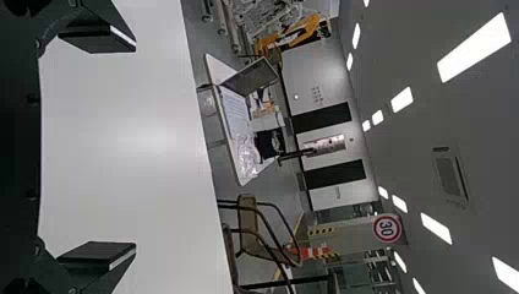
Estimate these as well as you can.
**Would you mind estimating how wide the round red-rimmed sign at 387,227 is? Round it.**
Approximately 0.43 m.

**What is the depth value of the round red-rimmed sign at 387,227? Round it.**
The depth is 4.36 m.

